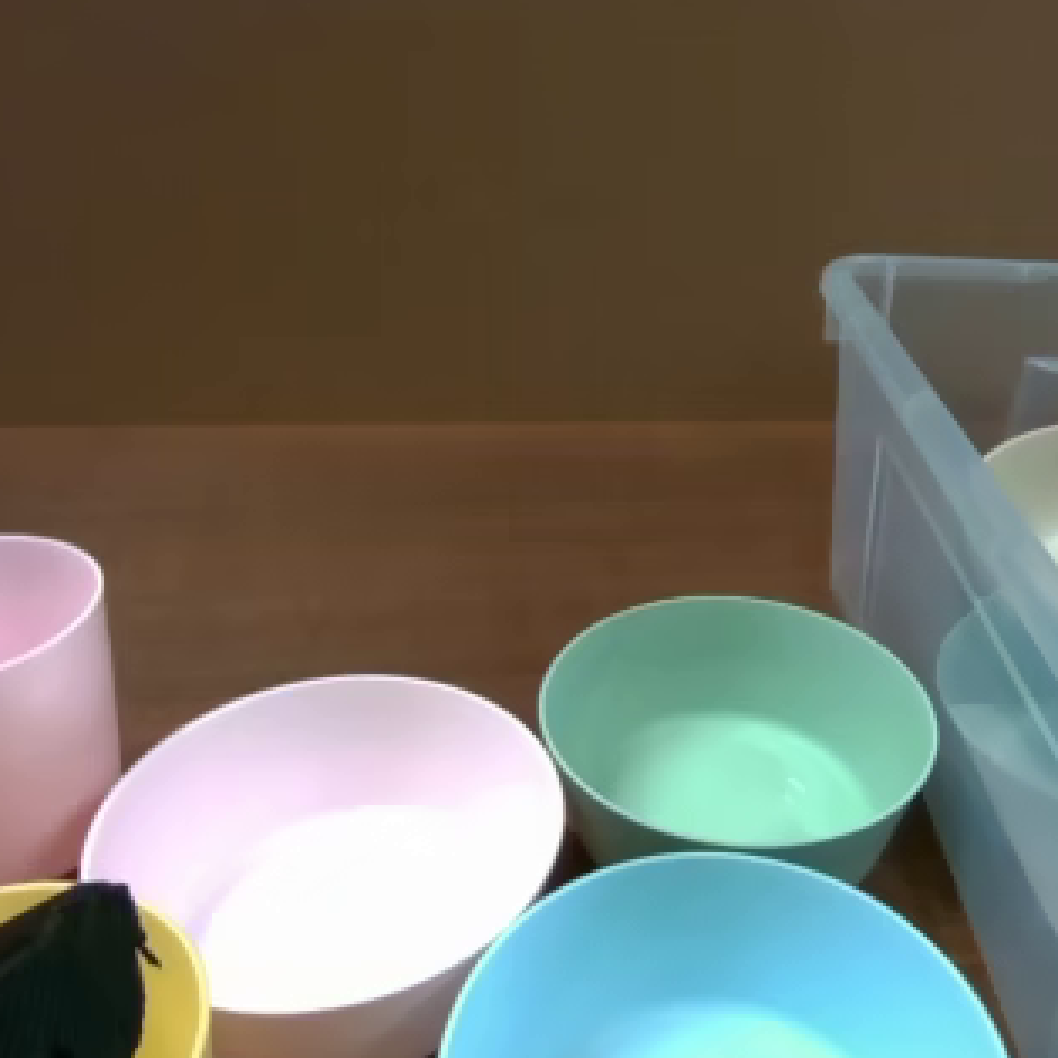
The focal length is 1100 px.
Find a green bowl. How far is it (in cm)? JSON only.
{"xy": [742, 736], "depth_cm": 38.2}
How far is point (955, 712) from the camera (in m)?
0.316
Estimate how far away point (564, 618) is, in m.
0.448
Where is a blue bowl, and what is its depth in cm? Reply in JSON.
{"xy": [712, 1009], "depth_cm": 27.8}
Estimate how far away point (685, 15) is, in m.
0.521
